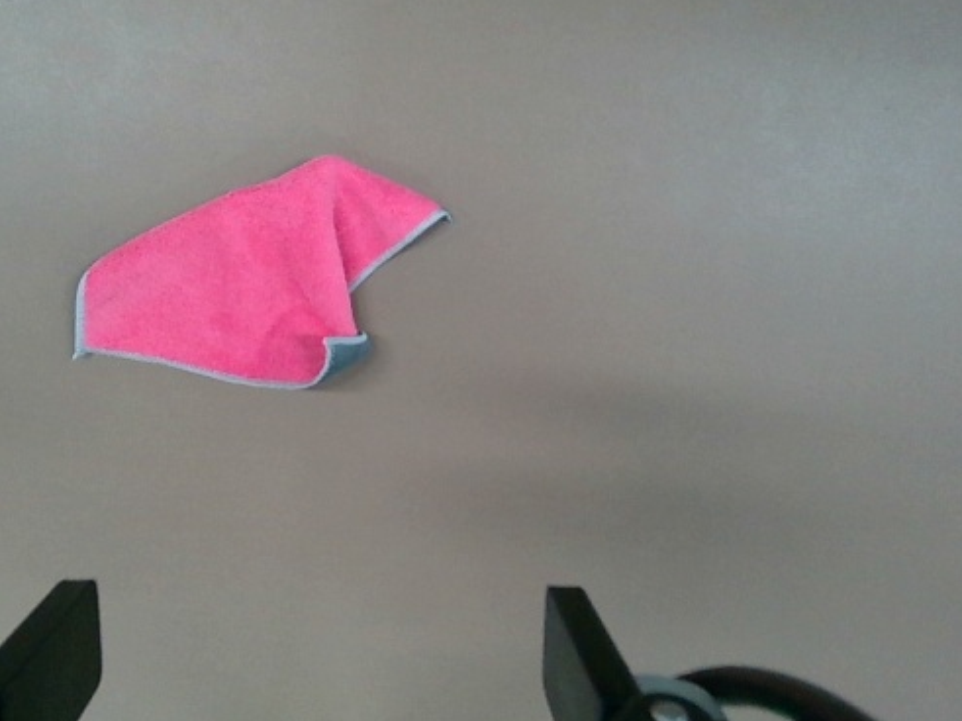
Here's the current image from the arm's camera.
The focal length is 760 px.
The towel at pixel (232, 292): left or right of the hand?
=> left
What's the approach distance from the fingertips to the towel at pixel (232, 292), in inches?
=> 16
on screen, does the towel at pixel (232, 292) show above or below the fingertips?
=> above
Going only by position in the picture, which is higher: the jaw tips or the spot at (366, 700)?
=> the jaw tips
